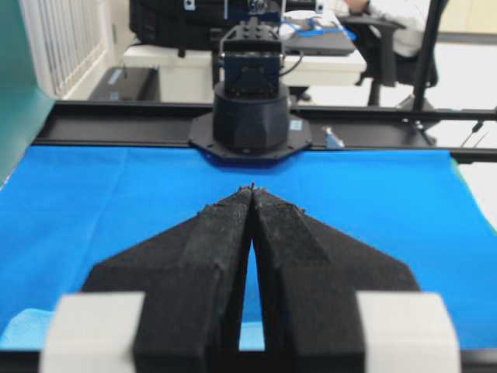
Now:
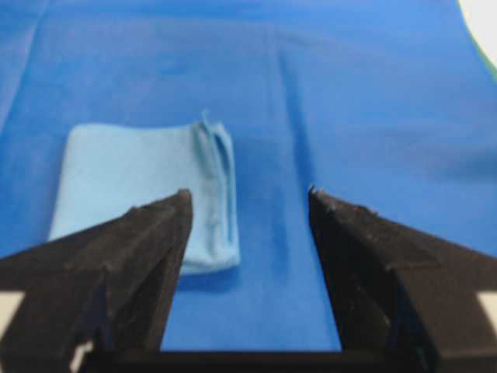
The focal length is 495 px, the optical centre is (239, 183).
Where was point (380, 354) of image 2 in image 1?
on the gripper
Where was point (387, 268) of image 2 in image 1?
on the gripper
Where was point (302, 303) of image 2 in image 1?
out of view
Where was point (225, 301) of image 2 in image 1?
out of view
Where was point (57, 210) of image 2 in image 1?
out of view
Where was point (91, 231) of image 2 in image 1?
on the gripper
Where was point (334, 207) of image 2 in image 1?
on the gripper
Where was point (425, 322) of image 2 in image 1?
on the gripper
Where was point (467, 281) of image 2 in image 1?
on the gripper
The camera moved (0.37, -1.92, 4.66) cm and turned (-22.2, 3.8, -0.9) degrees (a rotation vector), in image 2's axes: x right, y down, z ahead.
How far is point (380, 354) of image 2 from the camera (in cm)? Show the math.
Same point in image 1: it moves with the camera, so can't triangulate
Estimated depth ≈ 8.6 cm
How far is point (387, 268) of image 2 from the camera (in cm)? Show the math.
Same point in image 1: it moves with the camera, so can't triangulate
Estimated depth ≈ 9.2 cm
